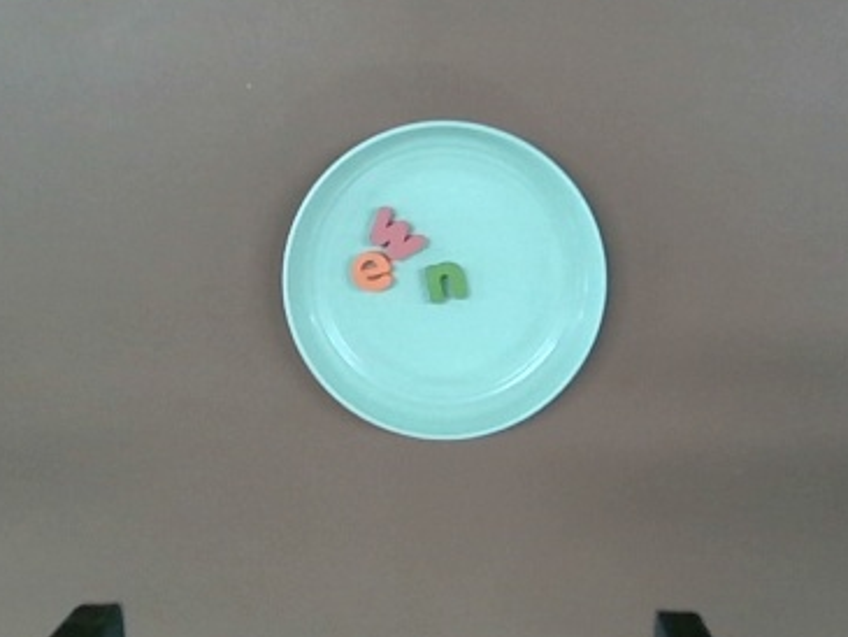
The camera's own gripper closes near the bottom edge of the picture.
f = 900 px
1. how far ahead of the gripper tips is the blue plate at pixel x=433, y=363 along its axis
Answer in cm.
41.8
